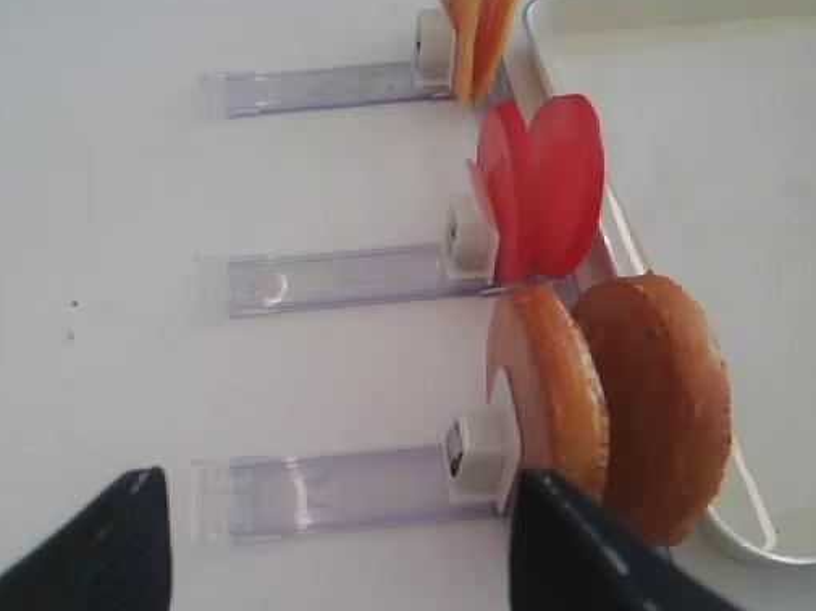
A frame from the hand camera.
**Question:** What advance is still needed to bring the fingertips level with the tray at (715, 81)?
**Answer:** About 38.3 cm.

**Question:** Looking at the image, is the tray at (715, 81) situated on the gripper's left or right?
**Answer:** Right.

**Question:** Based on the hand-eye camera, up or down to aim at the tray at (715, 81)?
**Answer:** Up.

